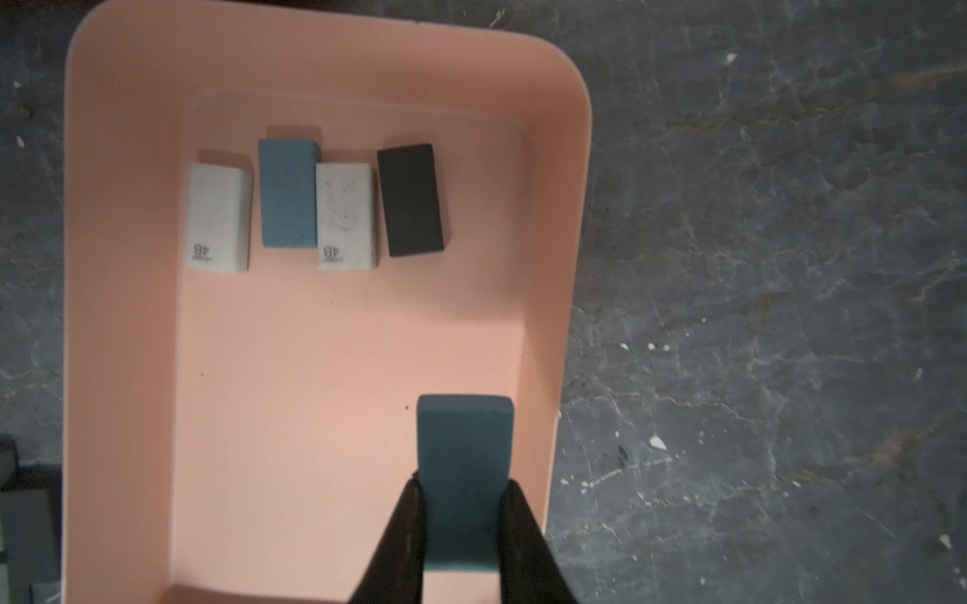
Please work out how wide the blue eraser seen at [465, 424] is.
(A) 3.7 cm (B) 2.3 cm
B
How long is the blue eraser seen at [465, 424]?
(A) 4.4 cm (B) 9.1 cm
A
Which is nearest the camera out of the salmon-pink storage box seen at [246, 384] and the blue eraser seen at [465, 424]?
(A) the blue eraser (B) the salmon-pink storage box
A
